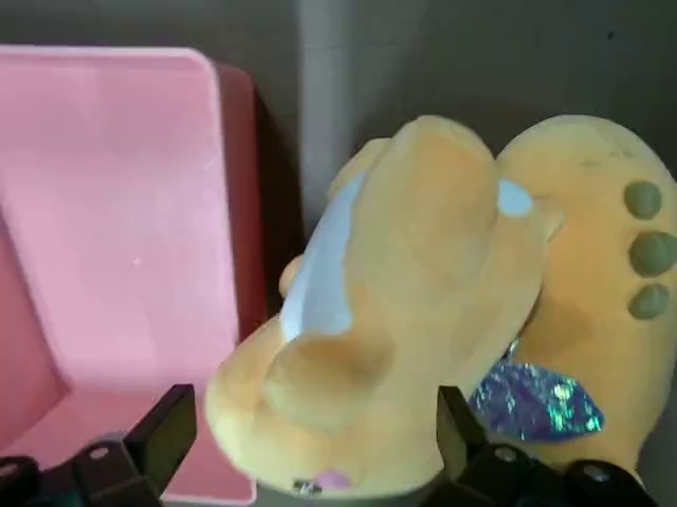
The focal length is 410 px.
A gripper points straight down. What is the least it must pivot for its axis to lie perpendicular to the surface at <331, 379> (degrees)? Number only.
30
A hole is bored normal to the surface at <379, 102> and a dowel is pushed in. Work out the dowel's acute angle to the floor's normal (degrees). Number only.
0
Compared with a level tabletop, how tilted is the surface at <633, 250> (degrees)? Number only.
20
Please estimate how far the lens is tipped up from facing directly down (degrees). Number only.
24
